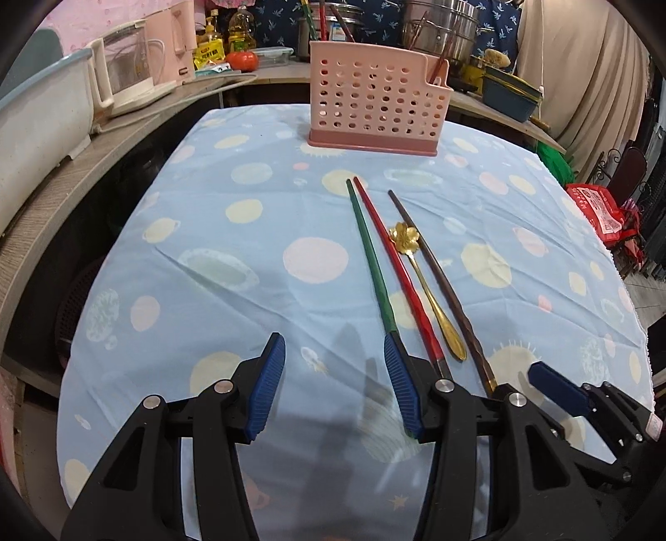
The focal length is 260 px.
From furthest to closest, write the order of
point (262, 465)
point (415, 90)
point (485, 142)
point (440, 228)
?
point (485, 142) → point (415, 90) → point (440, 228) → point (262, 465)

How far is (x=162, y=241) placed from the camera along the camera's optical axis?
19.8 centimetres

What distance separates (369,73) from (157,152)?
0.493m

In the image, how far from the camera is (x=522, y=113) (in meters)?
0.541

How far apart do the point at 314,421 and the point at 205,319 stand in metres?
0.098

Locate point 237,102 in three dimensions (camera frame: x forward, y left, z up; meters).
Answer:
(0.644, 0.302, 0.529)

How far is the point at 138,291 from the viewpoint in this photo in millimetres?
165

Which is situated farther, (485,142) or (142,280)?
(485,142)

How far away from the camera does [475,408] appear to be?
6.3 cm

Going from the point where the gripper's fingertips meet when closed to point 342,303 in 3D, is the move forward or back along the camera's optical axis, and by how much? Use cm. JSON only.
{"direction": "forward", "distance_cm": 4.3}

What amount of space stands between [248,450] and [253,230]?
0.168m

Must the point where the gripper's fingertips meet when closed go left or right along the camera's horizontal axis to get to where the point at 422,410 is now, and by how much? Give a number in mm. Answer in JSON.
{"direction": "right", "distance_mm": 29}

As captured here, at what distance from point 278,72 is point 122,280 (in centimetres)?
70.9

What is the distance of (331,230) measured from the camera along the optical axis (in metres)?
0.215

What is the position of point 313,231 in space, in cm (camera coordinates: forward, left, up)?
(21.3, 1.7, 3.3)

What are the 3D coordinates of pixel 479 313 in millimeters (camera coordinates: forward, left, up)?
(172, -112, -34)

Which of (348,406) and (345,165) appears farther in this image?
(345,165)

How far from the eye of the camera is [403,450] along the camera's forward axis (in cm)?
11.5

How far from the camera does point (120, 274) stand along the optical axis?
0.568 ft

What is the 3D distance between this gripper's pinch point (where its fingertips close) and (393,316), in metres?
0.057

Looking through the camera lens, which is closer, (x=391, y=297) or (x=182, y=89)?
(x=391, y=297)

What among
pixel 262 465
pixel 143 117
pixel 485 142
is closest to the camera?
pixel 262 465

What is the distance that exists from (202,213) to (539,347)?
1.071 feet

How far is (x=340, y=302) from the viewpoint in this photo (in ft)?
0.569

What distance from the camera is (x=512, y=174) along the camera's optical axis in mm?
328

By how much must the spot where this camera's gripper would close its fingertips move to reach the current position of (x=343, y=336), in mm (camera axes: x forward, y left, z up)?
(28, -7, -7)

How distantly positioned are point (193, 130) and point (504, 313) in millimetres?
521
